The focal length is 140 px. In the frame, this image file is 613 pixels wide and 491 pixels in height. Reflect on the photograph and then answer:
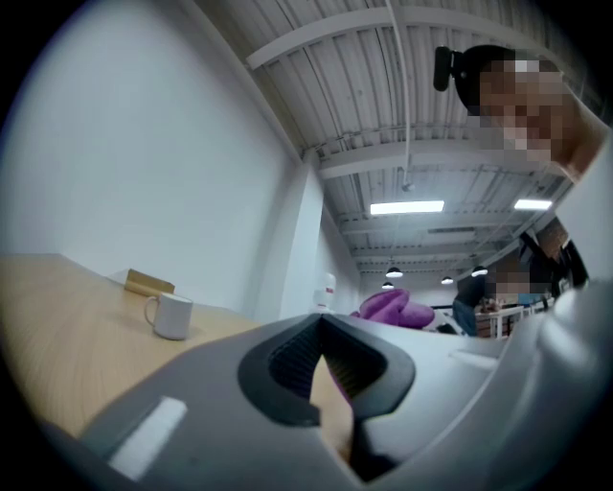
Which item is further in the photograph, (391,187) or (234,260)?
(391,187)

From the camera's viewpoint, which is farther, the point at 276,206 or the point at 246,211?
the point at 276,206

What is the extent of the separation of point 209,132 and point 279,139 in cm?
91.7

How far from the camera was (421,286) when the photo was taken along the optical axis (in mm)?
4392

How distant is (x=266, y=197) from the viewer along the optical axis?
129.7 cm

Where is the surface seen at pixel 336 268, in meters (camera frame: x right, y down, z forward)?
(0.528, 0.590, 3.305)

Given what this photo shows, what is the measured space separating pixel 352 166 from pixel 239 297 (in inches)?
77.01

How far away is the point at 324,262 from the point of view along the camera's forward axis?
102.85 inches

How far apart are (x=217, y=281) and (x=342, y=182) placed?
2401 mm

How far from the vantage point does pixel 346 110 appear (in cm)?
133.8

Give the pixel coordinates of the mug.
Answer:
[170,315]

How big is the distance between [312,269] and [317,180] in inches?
46.50

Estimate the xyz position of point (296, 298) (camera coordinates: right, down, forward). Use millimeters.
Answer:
(-159, 499, 1251)

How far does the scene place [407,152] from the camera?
52.46 inches

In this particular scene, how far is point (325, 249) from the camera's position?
8.856 feet

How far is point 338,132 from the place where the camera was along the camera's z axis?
5.331 feet

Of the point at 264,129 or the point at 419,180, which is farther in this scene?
the point at 419,180

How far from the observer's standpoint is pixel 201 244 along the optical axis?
2.439 feet
